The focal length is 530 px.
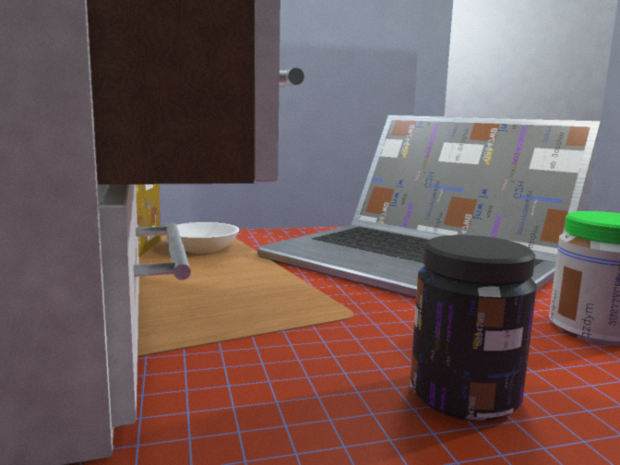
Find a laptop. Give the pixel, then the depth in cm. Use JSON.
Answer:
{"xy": [453, 196], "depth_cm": 71.5}

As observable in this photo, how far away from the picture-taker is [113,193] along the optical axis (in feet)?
0.953

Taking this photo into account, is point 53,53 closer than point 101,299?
Yes

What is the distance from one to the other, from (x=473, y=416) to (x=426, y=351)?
4.4cm

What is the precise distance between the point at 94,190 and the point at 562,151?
0.588 meters

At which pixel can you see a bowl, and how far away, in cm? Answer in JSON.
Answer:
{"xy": [206, 231], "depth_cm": 70.8}

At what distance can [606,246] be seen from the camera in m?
0.400

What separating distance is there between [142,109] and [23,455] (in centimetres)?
17.3

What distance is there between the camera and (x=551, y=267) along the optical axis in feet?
1.935

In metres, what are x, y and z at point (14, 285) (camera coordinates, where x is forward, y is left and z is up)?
(0.237, 0.130, -0.023)

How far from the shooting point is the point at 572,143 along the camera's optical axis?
2.122 ft

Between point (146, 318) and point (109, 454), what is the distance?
186 mm

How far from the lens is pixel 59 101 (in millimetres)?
227

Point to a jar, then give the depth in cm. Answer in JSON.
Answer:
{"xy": [472, 326], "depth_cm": 28.9}

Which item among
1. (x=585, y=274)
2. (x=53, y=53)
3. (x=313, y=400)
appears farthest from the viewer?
(x=585, y=274)

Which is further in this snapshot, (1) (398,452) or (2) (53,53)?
(1) (398,452)

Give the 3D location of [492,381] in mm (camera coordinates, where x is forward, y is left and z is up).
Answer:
(294, -103, -84)

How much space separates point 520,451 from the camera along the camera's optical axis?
0.278 m

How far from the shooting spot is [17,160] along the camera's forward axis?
0.227 m

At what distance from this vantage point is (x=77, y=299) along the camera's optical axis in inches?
9.69
